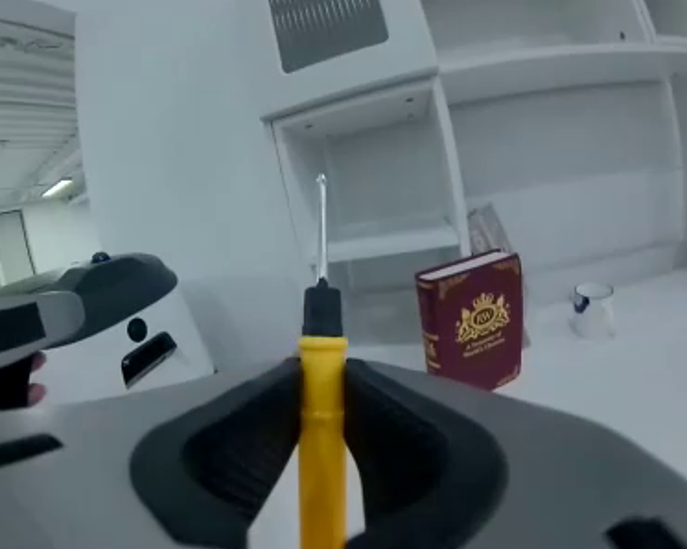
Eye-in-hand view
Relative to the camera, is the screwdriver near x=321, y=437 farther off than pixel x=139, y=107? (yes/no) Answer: no
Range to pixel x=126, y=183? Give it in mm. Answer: 899 mm
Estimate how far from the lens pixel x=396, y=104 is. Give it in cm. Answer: 42.3 cm
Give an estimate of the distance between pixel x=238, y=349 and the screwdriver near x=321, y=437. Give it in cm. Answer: 98.6 cm
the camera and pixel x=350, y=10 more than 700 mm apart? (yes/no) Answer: no
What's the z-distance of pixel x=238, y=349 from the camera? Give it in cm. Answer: 99.7 cm
